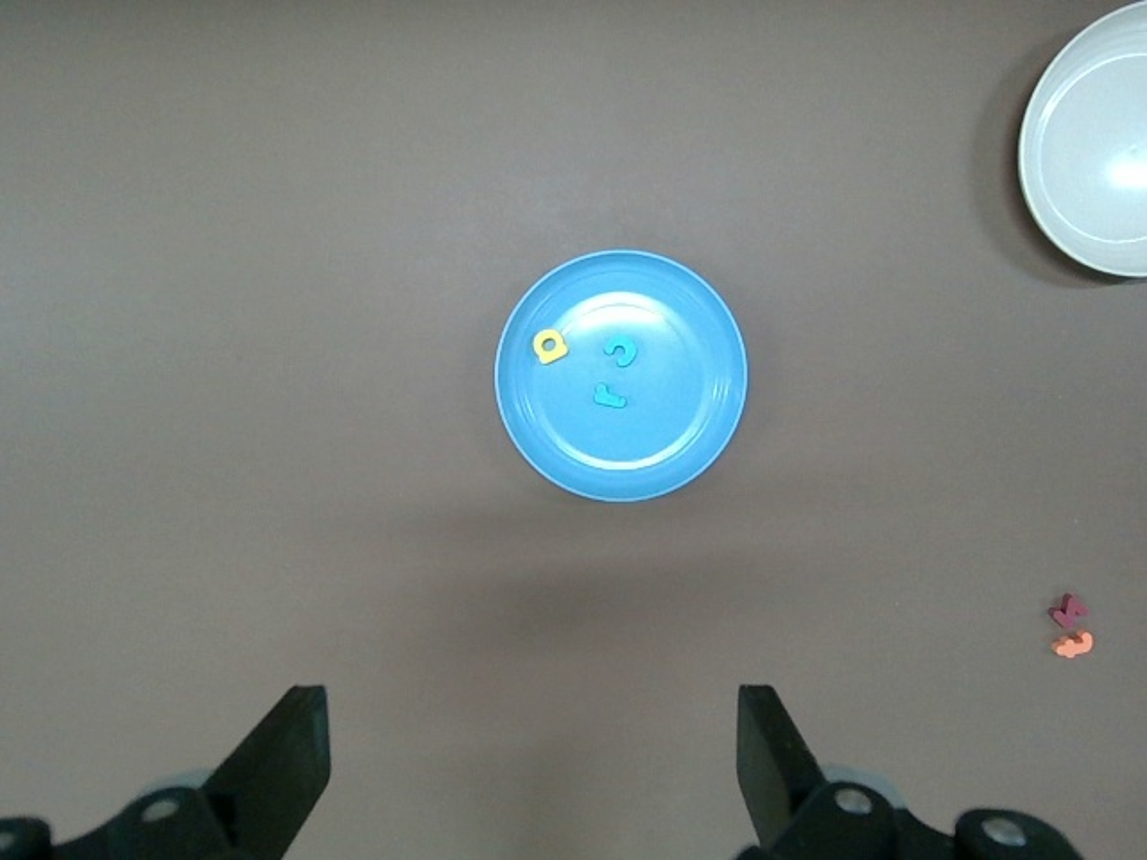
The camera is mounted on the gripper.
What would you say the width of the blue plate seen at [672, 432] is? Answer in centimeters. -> It measures about 19.9 cm.
